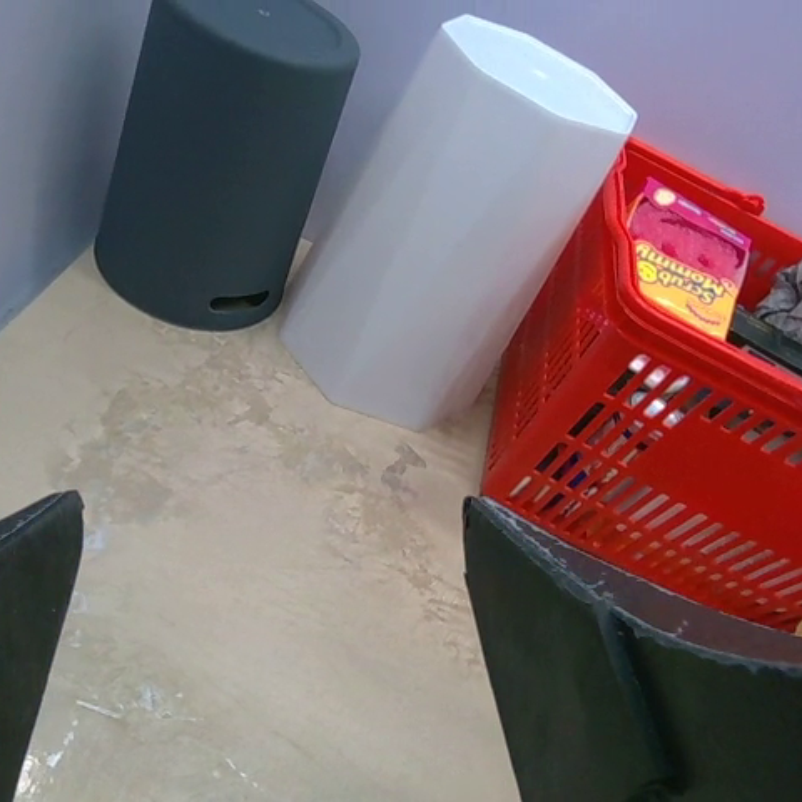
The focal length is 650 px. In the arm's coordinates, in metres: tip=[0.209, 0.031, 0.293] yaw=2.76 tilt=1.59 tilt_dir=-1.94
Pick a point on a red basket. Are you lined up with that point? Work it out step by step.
Red basket: at (694, 485)
Going straight down, the gripper lands at: (118, 796)
Offset right in the picture ≈ 0.360 m
Offset up in the picture ≈ 0.194 m
Picture right, in the arm's axes = (cos(yaw), sin(yaw)) = (cos(2.76), sin(2.76)) = (-0.928, 0.372)
Picture up, in the arm's axes = (-sin(yaw), cos(yaw)) = (-0.372, -0.928)
Move = offset right × picture right + offset up × picture up = 0.360 × (-0.928, 0.372) + 0.194 × (-0.372, -0.928) = (-0.406, -0.046) m
Goal = tip + move = (0.209, 0.031) + (-0.406, -0.046) = (-0.197, -0.015) m
Distance to move = √((-0.406)² + (-0.046)²) = 0.409 m
Lined up (within 0.02 m)? 0.409 ≥ 0.02, so no
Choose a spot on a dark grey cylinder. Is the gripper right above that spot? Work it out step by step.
Dark grey cylinder: at (241, 82)
Going straight down, the gripper lands at: (118, 796)
Offset right in the picture ≈ -0.017 m, after correcting for the viewing angle (in raw pixels, the point is right of the landing spot)
Offset up in the picture ≈ 0.382 m
Picture right, in the arm's axes = (cos(yaw), sin(yaw)) = (cos(2.76), sin(2.76)) = (-0.928, 0.372)
Picture up, in the arm's axes = (-sin(yaw), cos(yaw)) = (-0.372, -0.928)
Move = offset right × picture right + offset up × picture up = -0.017 × (-0.928, 0.372) + 0.382 × (-0.372, -0.928) = (-0.126, -0.361) m
Goal = tip + move = (0.209, 0.031) + (-0.126, -0.361) = (0.083, -0.330) m
Distance to move = √((-0.126)² + (-0.361)²) = 0.382 m
Lined up (within 0.02 m)? 0.382 ≥ 0.02, so no
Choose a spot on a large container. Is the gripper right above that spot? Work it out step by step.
Large container: at (502, 141)
Going straight down, the gripper lands at: (118, 796)
Offset right in the picture ≈ 0.154 m
Offset up in the picture ≈ 0.338 m
Picture right, in the arm's axes = (cos(yaw), sin(yaw)) = (cos(2.76), sin(2.76)) = (-0.928, 0.372)
Picture up, in the arm's axes = (-sin(yaw), cos(yaw)) = (-0.372, -0.928)
Move = offset right × picture right + offset up × picture up = 0.154 × (-0.928, 0.372) + 0.338 × (-0.372, -0.928) = (-0.269, -0.256) m
Goal = tip + move = (0.209, 0.031) + (-0.269, -0.256) = (-0.060, -0.225) m
Distance to move = √((-0.269)² + (-0.256)²) = 0.371 m
Lined up (within 0.02 m)? 0.371 ≥ 0.02, so no
